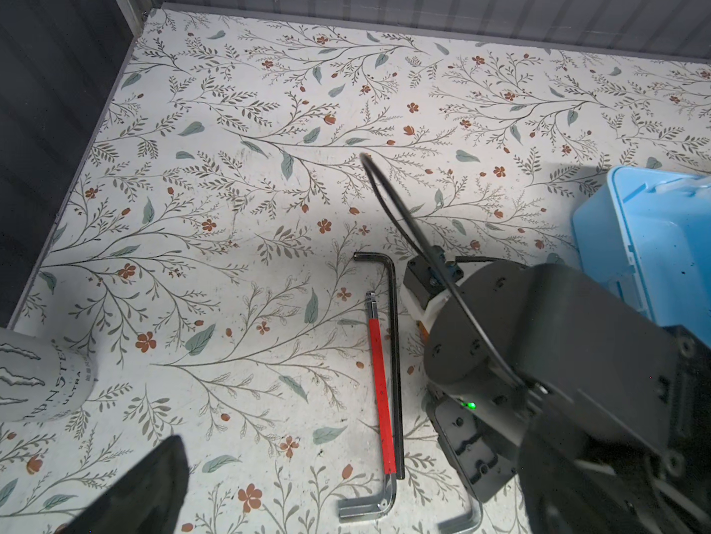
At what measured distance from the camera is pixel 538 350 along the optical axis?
10.5cm

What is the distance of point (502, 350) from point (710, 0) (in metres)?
0.741

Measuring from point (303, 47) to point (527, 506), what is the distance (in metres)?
0.553

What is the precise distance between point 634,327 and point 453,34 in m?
0.552

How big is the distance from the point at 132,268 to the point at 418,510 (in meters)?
0.348

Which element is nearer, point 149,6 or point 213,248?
point 213,248

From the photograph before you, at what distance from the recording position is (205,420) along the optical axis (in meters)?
0.300

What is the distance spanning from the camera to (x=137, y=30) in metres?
0.527

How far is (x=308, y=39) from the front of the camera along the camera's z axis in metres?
0.497

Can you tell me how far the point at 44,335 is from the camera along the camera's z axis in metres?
0.315

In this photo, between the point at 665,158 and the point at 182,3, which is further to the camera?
the point at 182,3

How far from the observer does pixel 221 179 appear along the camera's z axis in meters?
0.394

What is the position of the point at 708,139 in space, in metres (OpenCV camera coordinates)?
(0.502, -0.169, 0.482)

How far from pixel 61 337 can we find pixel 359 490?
306 mm

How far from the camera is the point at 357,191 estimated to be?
404 millimetres

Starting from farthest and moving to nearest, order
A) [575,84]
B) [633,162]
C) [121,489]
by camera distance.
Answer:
[575,84] → [633,162] → [121,489]

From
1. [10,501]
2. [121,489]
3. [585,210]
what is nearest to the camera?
[121,489]

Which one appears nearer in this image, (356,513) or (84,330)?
(356,513)

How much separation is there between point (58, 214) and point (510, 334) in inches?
20.40

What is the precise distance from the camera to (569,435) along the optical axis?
0.124m

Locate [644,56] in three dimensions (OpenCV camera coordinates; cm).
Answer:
(46.4, -31.7, 54.2)

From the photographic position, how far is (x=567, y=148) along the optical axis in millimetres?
455

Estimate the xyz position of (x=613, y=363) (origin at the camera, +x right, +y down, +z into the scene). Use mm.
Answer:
(81, 28, 107)
